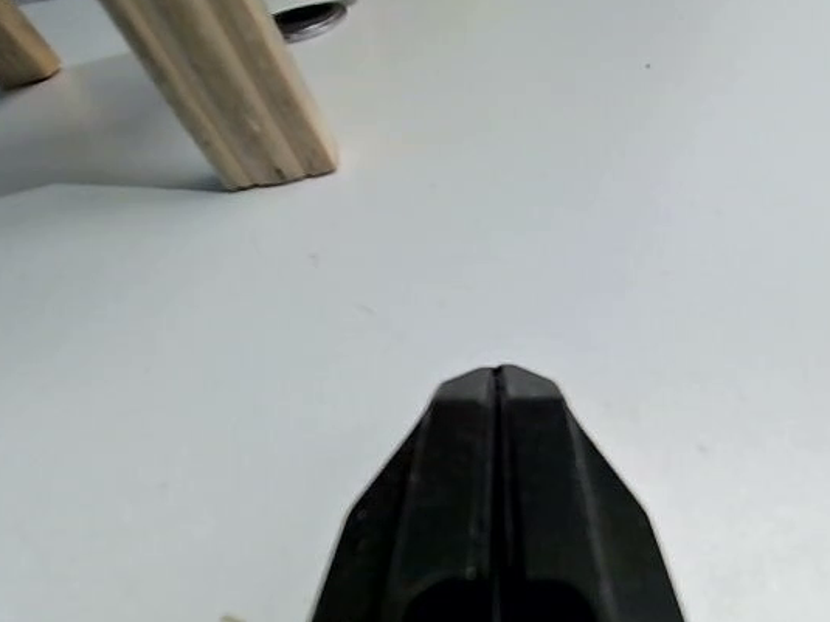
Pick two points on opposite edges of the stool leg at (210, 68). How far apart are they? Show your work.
Physical span: about 4.2 cm
Endpoints: (166, 99), (275, 25)
Apparent span = sqrt((275 - 166)^2 + (99 - 25)^2) = 132 px
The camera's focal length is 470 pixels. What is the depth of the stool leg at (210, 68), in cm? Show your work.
Depth = focal length * physical span / apparent span = 470 * 4.2 / 132 = 15.0 cm
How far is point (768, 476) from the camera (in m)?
0.082
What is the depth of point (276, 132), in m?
0.152
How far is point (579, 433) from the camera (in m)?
0.083
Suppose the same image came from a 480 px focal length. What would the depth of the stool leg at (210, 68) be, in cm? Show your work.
Depth = focal length * physical span / apparent span = 480 * 4.2 / 132 = 15.3 cm
